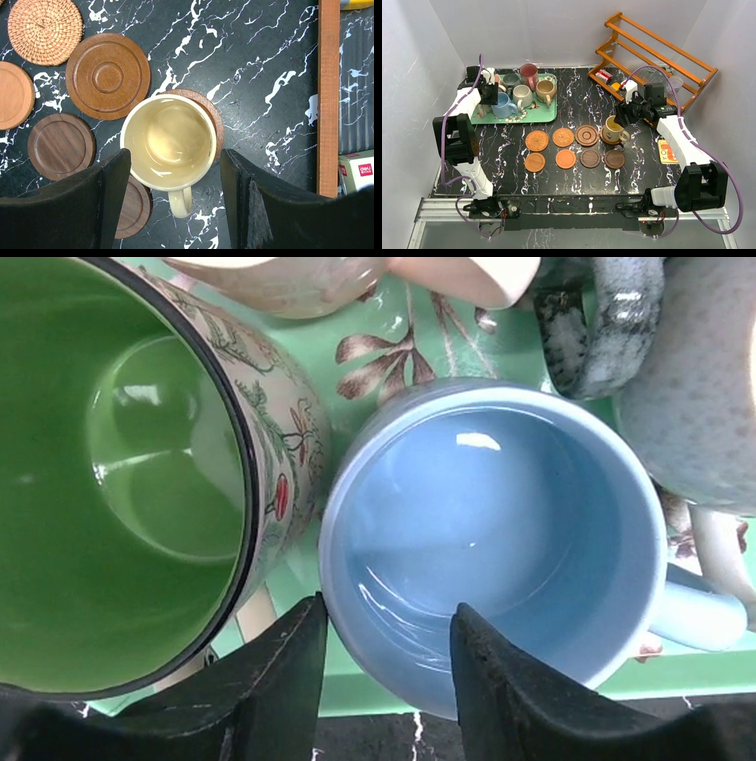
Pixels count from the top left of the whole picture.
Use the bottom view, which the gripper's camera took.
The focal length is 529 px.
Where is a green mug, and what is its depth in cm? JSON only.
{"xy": [121, 448], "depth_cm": 20.9}
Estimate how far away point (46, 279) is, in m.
0.117
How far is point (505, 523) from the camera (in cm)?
18.9
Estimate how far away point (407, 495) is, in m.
0.190
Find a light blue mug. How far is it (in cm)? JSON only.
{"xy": [497, 529], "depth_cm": 19.0}
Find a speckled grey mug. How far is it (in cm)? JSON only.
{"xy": [725, 368], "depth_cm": 12.9}
